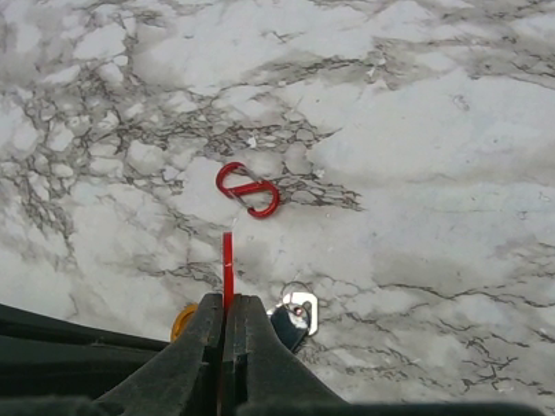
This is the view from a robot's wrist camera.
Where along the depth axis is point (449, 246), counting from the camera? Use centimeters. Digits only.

27.6

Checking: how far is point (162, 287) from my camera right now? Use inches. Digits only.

12.9

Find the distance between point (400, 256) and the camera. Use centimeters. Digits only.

28.3

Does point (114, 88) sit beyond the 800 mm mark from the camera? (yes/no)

No.

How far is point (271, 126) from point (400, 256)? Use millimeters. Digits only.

125

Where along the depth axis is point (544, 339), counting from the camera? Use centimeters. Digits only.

24.1

